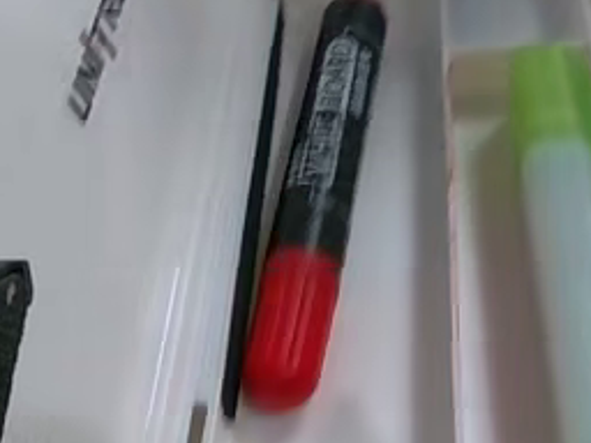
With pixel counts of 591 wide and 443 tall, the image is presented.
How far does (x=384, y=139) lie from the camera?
23.6 cm

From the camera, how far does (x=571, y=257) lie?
183 mm

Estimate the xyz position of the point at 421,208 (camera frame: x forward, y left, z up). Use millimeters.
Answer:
(221, -30, 3)

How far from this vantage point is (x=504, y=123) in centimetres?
23.3

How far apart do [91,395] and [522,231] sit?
0.349ft

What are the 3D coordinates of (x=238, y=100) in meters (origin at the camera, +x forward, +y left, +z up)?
(0.235, 0.015, 0.031)

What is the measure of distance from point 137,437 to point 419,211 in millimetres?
90

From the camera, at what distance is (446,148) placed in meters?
0.218

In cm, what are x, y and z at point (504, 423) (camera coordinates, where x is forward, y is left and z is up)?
(18.4, -4.2, -4.1)

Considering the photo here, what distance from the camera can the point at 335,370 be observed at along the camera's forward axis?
197 millimetres

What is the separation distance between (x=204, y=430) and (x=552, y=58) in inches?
4.71

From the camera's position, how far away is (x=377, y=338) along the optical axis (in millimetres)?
200

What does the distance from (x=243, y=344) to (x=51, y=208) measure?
5.1cm

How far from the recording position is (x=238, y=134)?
0.228 m

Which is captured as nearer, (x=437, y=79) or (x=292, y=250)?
(x=292, y=250)

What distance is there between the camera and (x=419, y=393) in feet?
0.626

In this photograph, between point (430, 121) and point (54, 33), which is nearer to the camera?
point (54, 33)

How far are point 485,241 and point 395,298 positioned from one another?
2.6 cm

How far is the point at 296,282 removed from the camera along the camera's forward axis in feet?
0.644

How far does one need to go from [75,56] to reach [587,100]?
115 mm
